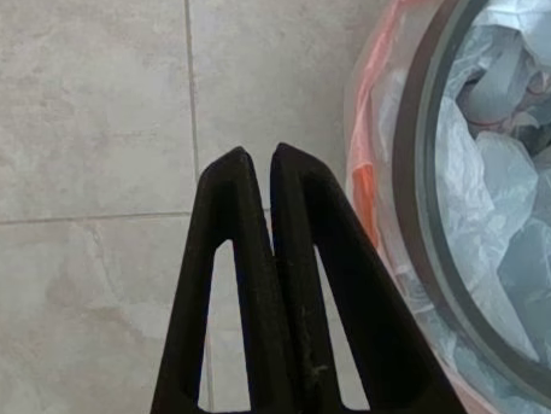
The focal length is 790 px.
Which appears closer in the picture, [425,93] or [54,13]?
[425,93]

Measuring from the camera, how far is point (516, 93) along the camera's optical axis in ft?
1.350

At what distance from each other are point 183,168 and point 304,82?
0.389 feet

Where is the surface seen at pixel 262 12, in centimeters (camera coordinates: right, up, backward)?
(-1.3, 15.4, -62.3)

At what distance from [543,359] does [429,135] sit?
0.408ft

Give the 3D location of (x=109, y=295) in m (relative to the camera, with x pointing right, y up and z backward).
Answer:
(-0.141, -0.073, -0.644)

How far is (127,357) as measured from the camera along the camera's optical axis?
2.136 ft

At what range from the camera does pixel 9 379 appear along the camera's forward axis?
654 mm

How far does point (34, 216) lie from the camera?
2.090 feet

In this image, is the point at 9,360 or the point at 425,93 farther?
the point at 9,360

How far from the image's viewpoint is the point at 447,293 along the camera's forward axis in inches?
13.45

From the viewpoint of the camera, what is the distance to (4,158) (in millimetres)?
631

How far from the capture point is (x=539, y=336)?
1.216 feet

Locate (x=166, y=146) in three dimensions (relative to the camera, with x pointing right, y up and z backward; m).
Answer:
(-0.090, 0.049, -0.632)

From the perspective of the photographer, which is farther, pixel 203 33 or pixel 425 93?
pixel 203 33

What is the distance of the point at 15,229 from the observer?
25.11 inches

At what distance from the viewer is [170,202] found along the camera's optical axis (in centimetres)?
63.6

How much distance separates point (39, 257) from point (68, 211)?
0.047 m

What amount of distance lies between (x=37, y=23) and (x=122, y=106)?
0.096 m

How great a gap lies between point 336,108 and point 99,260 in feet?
0.756

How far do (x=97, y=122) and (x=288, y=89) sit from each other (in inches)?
6.19
